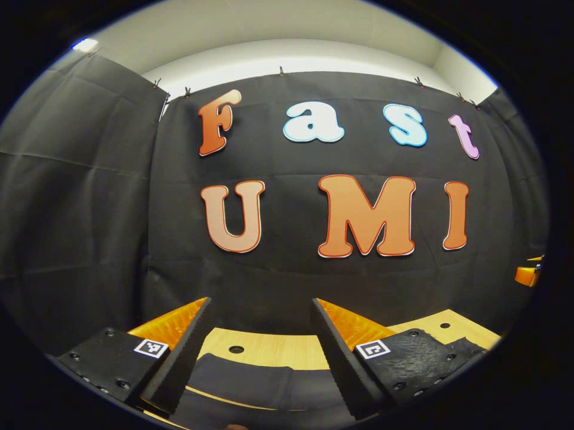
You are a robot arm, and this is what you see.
[request] camera to pixel [214, 196] distance pls
Measure in centimetres.
[reply] 76.7
[request] Depth to pixel [248, 290], please. Measure in centimetres.
[reply] 73.3
[request] Could you estimate how far pixel [275, 157] is from the camera? Measure in centimetres.
[reply] 70.7
[request] Range to pixel [419, 251]? Measure in centimetres.
[reply] 58.5
